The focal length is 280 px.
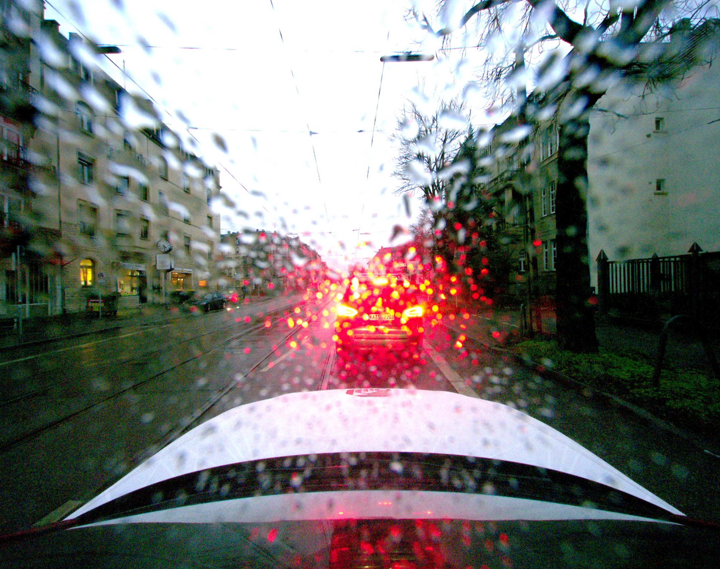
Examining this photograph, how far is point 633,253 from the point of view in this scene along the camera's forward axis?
16.9 metres

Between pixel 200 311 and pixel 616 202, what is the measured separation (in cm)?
2935

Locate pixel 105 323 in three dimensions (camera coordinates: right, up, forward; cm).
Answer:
(-1256, -190, 1392)

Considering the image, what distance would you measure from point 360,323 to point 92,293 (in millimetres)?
18951

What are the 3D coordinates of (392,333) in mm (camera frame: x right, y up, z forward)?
(616, -914, 5186)

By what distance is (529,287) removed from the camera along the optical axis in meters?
6.59

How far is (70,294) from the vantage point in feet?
57.9

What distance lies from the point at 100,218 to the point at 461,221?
25.9 metres

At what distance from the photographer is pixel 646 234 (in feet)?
55.6

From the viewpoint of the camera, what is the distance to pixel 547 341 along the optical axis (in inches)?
232

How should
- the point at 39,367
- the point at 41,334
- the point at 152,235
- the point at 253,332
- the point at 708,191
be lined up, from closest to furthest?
the point at 39,367
the point at 253,332
the point at 41,334
the point at 708,191
the point at 152,235

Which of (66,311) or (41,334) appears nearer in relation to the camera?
(41,334)

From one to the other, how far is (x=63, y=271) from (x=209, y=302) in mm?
8108

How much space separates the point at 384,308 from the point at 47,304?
2198 cm

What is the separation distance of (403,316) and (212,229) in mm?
37629

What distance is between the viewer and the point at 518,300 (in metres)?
15.7

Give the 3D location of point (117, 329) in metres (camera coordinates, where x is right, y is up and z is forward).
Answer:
(-10.72, -1.96, 12.46)

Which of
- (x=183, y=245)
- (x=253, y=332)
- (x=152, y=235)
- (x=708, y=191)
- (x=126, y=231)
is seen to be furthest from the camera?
(x=183, y=245)

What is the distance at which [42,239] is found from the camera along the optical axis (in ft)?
53.0

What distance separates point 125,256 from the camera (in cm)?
2158

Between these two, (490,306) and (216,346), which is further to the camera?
(490,306)

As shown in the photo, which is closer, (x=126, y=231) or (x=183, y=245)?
(x=126, y=231)

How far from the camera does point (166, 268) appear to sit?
20.1m
